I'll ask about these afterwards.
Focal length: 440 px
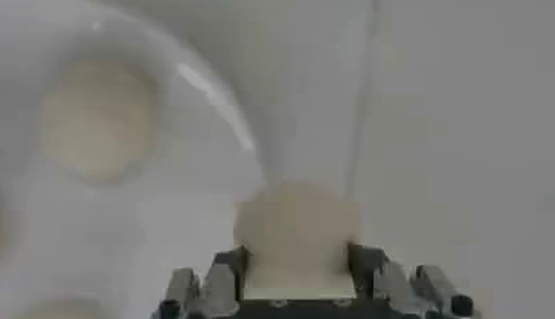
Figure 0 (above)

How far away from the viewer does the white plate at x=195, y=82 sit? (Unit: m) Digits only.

0.336

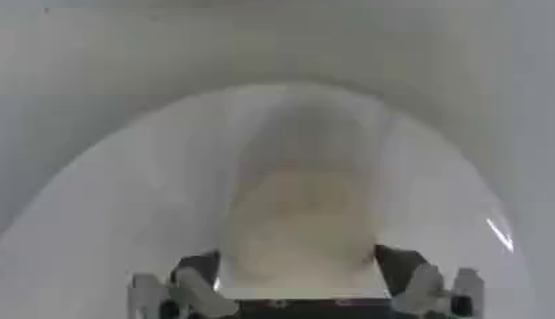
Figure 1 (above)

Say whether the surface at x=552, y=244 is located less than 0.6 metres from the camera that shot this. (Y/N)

Y

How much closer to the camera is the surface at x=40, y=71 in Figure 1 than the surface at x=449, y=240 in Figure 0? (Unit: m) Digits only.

0.304

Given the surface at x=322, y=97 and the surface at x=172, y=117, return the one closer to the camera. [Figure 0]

surface at x=172, y=117

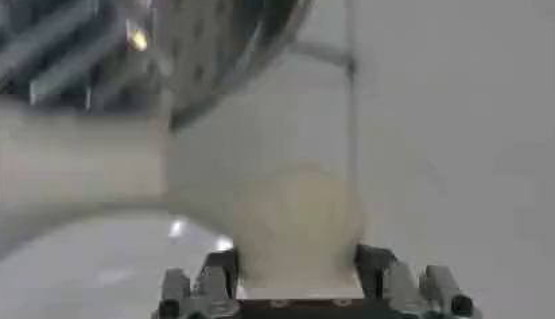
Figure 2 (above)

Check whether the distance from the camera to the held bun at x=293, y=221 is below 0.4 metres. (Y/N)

Y

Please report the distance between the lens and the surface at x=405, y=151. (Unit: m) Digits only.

0.576

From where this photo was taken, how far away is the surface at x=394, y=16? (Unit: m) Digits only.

0.593

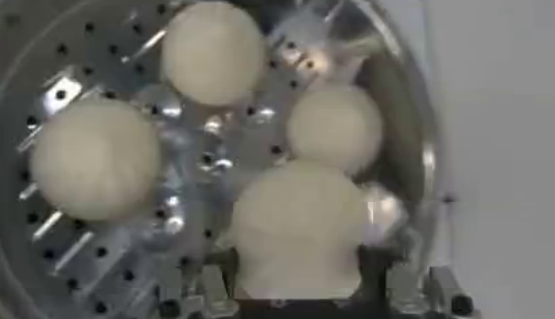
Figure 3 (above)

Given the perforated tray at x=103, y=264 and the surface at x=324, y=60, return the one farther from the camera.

surface at x=324, y=60

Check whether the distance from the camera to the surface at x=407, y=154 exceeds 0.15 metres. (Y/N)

Y

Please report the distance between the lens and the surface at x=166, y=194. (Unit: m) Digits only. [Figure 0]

0.343

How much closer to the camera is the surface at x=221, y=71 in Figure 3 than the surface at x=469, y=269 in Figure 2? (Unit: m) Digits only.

0.304

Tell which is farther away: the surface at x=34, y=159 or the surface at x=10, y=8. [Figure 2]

surface at x=10, y=8

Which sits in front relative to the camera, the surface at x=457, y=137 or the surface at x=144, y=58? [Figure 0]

surface at x=144, y=58

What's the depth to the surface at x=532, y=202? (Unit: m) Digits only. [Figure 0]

0.598

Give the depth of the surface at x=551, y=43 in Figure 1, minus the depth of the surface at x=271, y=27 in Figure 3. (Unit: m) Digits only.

-0.055

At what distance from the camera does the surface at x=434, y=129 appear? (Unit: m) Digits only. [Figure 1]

0.271

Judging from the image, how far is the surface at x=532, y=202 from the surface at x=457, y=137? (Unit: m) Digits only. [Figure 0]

0.180

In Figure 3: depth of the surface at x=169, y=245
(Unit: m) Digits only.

0.293

